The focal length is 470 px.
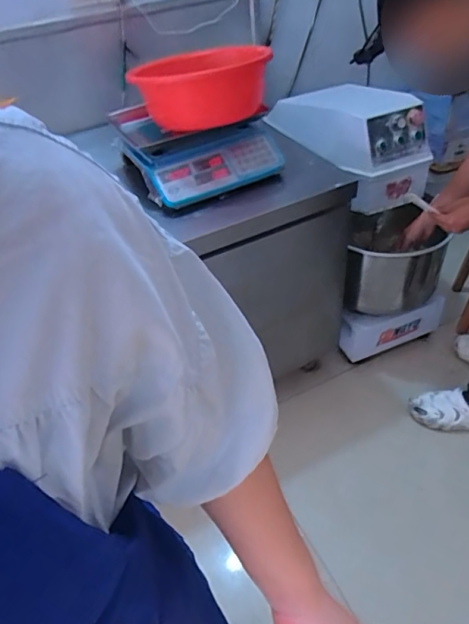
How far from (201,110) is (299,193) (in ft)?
1.027

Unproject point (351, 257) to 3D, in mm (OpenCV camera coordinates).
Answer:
(377, -177, 1528)

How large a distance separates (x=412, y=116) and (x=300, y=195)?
50.8 centimetres

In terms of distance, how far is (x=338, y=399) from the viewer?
72.08 inches

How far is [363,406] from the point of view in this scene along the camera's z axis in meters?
1.800

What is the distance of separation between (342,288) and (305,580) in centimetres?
128.7

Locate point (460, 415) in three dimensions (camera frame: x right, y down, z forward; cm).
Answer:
(73.0, 33.3, 152.9)

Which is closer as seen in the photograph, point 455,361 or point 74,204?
point 74,204

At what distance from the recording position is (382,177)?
1.449 metres

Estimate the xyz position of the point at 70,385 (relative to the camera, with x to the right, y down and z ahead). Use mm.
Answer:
(-66, 30, 192)

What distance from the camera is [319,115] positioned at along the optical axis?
1606mm

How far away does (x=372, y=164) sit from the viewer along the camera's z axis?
4.764 ft

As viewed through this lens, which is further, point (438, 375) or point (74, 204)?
point (438, 375)

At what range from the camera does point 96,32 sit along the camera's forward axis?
1567mm

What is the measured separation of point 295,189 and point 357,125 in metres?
0.380

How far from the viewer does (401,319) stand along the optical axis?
5.585 ft

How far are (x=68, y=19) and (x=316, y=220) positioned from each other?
3.481ft

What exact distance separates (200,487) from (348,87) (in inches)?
72.99

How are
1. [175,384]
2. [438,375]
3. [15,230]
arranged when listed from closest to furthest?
1. [15,230]
2. [175,384]
3. [438,375]

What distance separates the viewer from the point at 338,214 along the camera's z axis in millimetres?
1387

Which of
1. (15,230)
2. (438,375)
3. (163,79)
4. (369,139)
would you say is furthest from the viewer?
(438,375)

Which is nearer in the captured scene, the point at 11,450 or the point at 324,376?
the point at 11,450

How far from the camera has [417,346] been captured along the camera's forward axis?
1862 mm
